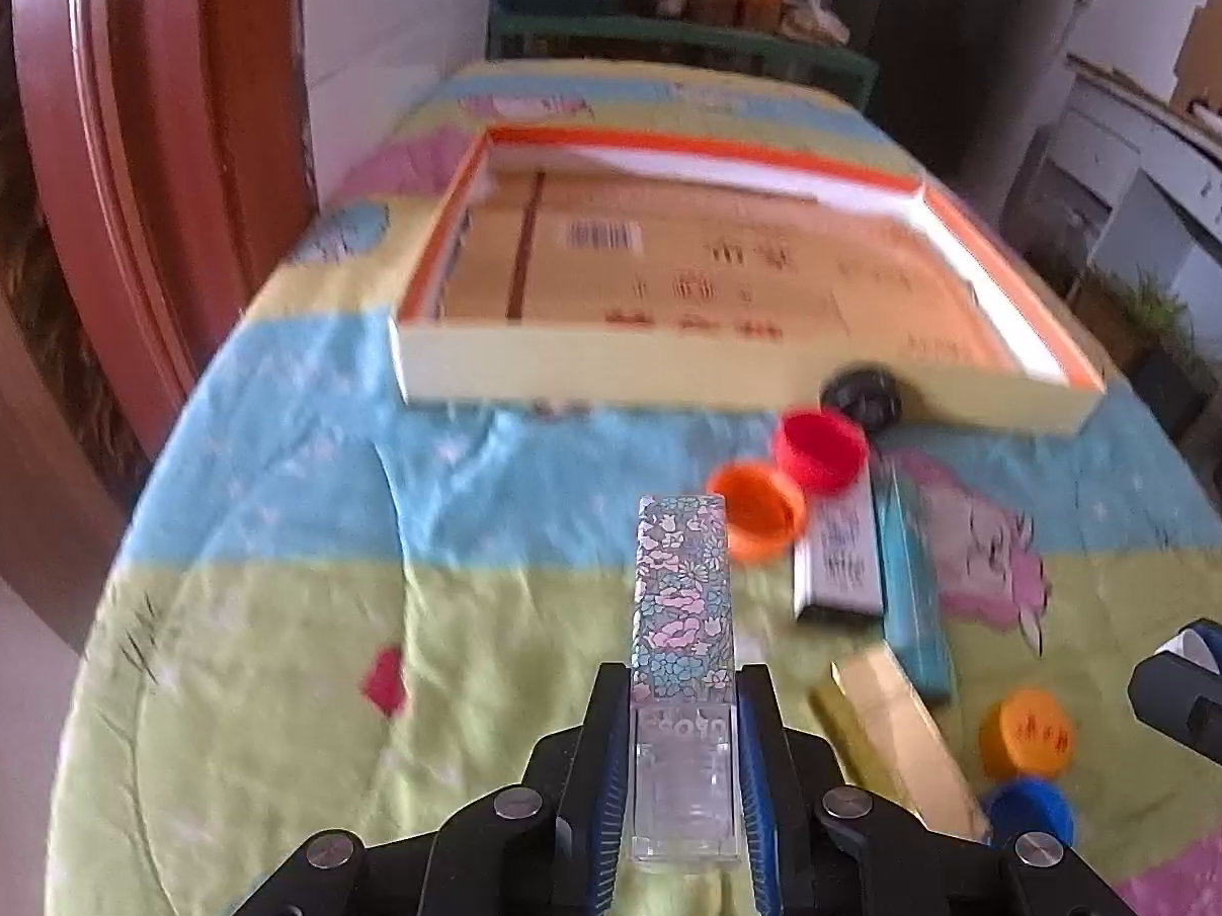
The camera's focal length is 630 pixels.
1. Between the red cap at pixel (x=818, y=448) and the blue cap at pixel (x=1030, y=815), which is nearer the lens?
the blue cap
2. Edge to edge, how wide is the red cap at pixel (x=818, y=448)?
1.2 inches
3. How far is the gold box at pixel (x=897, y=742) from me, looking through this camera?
5.5 inches
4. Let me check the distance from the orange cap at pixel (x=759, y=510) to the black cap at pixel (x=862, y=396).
2.4 inches
